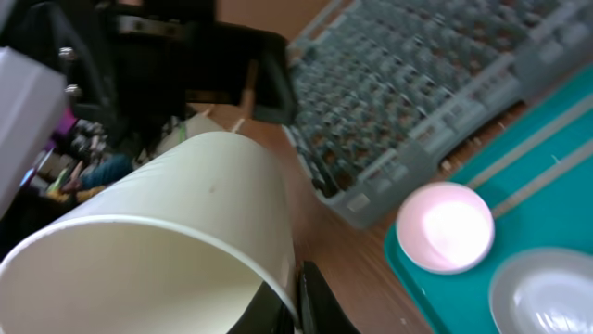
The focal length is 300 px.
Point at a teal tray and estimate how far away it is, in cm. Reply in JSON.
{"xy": [548, 222], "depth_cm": 36.3}
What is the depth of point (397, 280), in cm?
44.7
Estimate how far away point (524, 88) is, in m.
0.42
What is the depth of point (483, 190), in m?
0.42
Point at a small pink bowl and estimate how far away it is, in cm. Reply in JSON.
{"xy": [446, 222], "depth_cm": 42.0}
